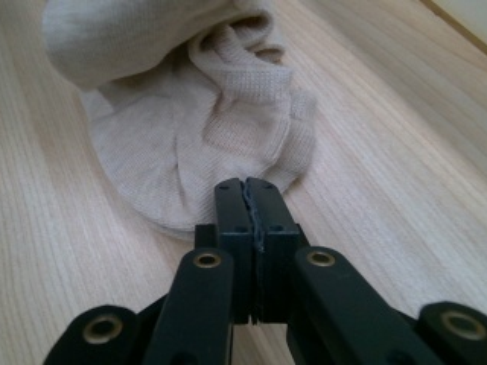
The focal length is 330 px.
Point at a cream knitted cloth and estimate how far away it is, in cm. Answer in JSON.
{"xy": [200, 114], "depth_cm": 11.3}
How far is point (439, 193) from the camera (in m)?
0.111
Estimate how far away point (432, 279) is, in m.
0.100
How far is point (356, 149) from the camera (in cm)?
12.1
